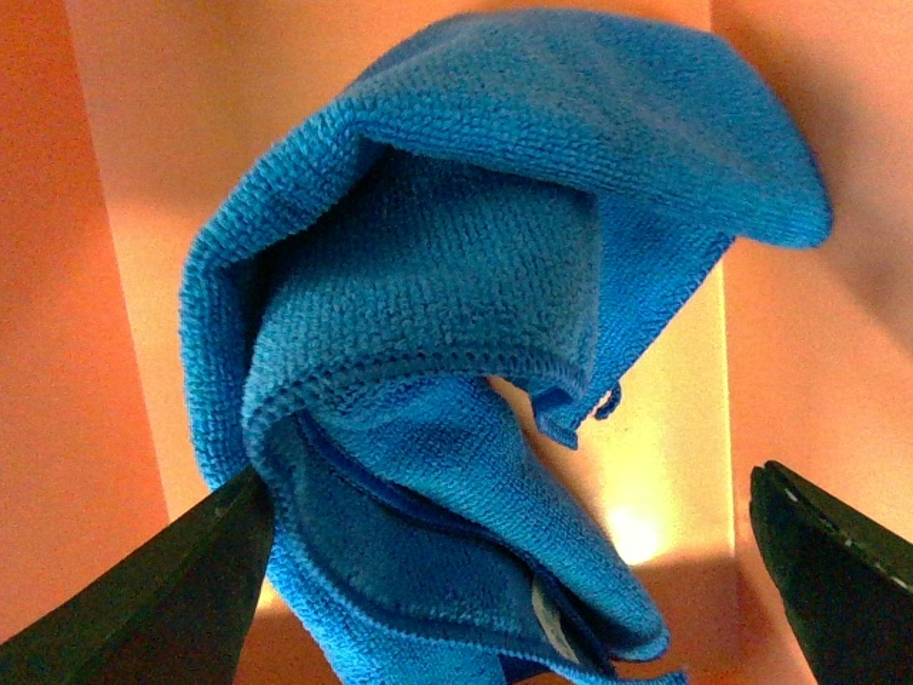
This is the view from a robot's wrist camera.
Input: How far the fingers are from the blue towel near (472, 328)? Report lengths in centimeters.
Output: 3.1 centimetres.
Input: What side-to-side motion aligns the claw with the salmon-pink bin near (116, 284)? Report lengths in centimeters.
Output: Left by 13.7 centimetres.
Input: would 6 centimetres of forward travel leave the gripper short of the salmon-pink bin near (116, 284)
Output: Yes.
